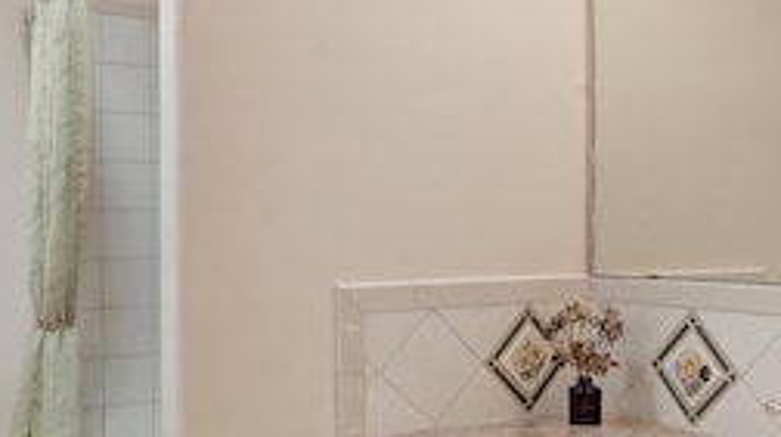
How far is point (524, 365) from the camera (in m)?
1.789
